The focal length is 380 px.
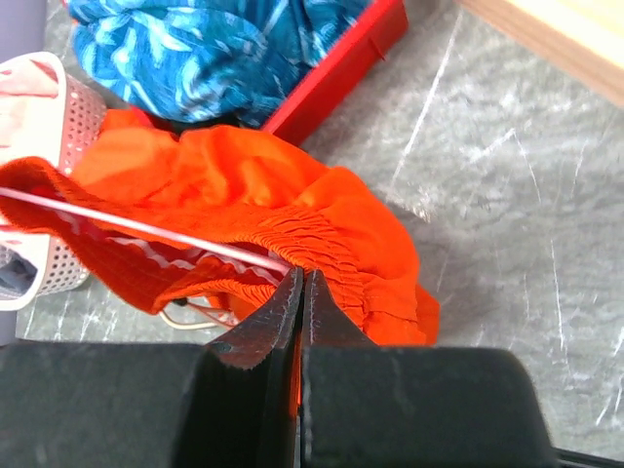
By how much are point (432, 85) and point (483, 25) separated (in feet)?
0.225

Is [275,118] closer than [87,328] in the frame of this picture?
Yes

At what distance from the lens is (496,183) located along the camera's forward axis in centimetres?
34.0

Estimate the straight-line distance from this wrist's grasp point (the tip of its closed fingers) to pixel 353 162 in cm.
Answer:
27.2

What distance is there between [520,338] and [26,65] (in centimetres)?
70.0

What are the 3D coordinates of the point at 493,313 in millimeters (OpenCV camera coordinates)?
(152, 71, 332)

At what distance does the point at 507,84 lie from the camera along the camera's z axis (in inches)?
13.53

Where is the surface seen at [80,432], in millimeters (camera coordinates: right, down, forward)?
(-19, 16, 29)

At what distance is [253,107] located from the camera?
14.02 inches

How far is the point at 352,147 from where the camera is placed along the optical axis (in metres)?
0.404

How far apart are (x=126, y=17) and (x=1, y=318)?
1.888 feet

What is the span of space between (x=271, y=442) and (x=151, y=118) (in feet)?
1.443

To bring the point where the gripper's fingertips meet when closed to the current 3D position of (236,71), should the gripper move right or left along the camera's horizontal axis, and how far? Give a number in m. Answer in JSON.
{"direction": "left", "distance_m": 0.073}

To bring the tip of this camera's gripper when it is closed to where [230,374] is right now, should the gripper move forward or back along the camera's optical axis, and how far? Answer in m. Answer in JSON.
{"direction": "back", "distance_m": 0.106}

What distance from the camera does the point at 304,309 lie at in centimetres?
10.3

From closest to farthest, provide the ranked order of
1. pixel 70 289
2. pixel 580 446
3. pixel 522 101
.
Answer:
pixel 580 446 → pixel 522 101 → pixel 70 289

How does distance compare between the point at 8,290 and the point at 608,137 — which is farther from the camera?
the point at 8,290

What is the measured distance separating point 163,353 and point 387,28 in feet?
1.277

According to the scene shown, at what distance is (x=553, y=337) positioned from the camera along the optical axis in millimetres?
311

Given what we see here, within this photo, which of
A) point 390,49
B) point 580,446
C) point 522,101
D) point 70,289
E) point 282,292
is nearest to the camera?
point 282,292

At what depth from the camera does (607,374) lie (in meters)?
0.293

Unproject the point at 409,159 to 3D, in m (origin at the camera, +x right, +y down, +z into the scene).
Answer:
(0.089, -0.071, 0.376)

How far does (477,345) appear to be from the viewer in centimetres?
33.5

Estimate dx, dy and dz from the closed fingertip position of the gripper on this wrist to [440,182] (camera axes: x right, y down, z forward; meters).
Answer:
(0.119, -0.065, 0.213)

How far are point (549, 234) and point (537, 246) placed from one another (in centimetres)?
1.3

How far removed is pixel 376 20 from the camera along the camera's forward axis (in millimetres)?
324
